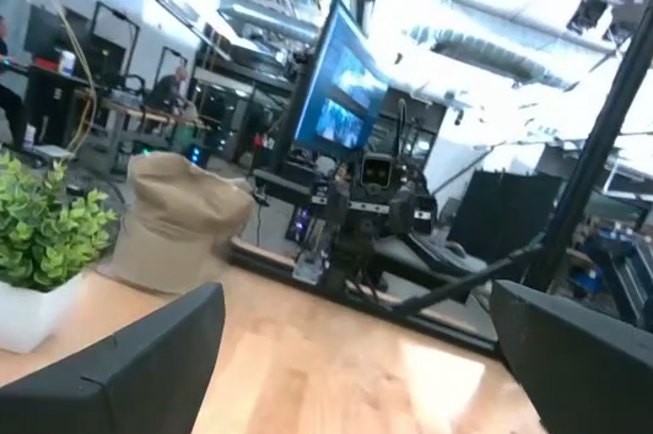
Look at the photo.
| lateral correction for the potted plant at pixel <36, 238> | left |
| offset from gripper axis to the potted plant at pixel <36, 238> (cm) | 24 left, 7 down |
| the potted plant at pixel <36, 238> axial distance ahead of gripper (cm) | 21 |
